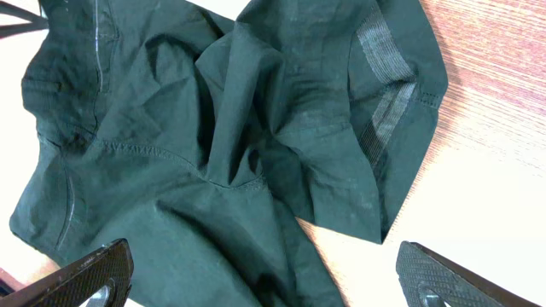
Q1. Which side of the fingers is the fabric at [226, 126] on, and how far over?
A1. 3.4 cm left, roughly.

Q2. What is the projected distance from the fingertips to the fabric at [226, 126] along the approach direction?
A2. 12.7 cm.

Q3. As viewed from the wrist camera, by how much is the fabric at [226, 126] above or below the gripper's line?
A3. Go 0.2 cm up.

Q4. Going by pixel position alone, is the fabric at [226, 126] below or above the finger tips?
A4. In the picture, the fabric at [226, 126] is above the finger tips.

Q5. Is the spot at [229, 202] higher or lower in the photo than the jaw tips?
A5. The spot at [229, 202] is higher in the photo.

